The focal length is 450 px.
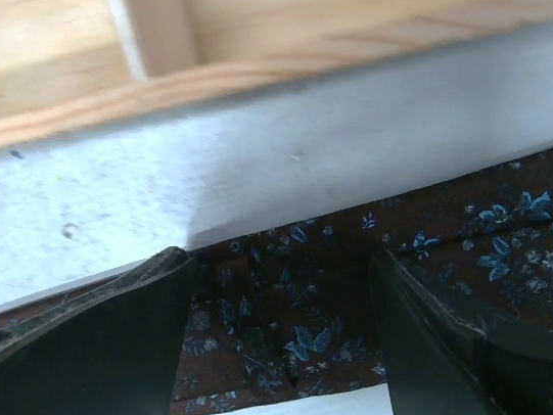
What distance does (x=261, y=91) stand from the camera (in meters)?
0.140

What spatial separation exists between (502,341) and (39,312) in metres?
0.163

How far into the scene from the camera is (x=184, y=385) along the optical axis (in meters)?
0.165

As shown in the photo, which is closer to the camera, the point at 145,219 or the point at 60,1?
the point at 60,1

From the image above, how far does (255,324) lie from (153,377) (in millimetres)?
51

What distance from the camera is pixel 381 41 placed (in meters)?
0.088

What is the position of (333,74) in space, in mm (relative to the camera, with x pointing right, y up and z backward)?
(18, 42, -137)

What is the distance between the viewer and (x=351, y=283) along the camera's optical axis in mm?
151

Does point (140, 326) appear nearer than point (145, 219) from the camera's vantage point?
Yes

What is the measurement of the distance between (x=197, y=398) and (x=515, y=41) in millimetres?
162

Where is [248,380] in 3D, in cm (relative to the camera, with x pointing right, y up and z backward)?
(-1.0, -6.3, -16.1)

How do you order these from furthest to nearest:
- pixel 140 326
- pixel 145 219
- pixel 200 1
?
pixel 145 219, pixel 200 1, pixel 140 326

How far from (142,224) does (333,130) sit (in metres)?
0.074

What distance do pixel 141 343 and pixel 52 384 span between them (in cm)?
3.8

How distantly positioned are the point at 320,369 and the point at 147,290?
0.259 ft

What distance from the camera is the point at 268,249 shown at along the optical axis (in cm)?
15.3

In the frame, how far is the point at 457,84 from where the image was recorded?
0.135 meters

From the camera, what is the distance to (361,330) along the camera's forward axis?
154 millimetres

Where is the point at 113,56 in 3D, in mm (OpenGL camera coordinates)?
(-51, 47, -139)

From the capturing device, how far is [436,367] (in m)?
0.086

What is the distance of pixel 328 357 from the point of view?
0.514ft

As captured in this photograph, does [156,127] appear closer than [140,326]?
No

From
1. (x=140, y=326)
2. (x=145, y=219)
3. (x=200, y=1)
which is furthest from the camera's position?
(x=145, y=219)
